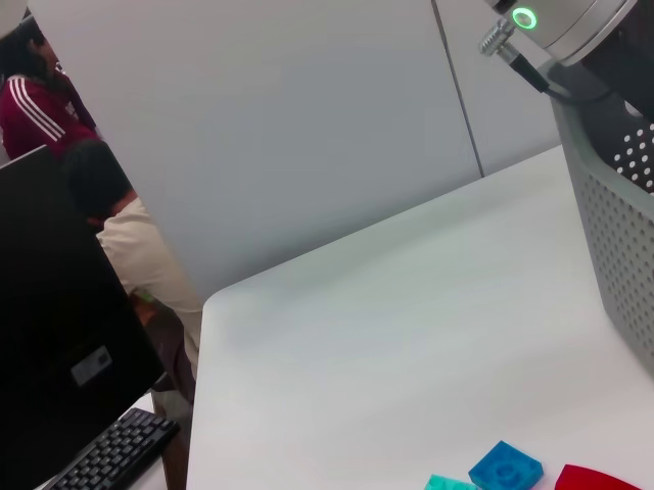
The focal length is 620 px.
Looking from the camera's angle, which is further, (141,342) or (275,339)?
(141,342)

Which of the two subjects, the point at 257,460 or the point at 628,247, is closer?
the point at 628,247

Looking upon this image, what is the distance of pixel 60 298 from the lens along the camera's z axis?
0.72 meters

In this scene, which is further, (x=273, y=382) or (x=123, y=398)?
(x=123, y=398)

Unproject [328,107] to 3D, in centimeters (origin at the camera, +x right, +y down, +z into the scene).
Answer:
(-0.5, -15.9, 69.8)

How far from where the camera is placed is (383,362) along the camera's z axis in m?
0.52

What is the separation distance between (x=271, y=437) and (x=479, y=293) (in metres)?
0.22

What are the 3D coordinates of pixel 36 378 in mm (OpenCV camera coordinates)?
(-341, 149, 718)

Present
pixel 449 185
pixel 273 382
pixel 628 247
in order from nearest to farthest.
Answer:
1. pixel 628 247
2. pixel 273 382
3. pixel 449 185

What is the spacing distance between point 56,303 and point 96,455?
0.874 ft

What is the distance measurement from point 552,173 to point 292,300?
318 mm

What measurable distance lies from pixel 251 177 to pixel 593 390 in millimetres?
449

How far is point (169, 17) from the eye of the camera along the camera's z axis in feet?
2.08

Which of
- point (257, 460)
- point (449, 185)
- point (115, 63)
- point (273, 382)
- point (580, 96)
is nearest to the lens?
point (580, 96)

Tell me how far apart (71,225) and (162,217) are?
0.10 metres

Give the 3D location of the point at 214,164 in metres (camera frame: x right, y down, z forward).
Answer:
(-0.137, -0.097, 0.714)

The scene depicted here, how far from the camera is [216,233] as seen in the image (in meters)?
0.75

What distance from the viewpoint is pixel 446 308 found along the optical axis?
0.55m

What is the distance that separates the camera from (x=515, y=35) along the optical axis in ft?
2.26

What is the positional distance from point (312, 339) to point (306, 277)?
0.12 metres

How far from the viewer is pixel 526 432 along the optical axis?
404 mm

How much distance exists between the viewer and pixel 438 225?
0.69m

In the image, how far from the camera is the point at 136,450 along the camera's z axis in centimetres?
84.1
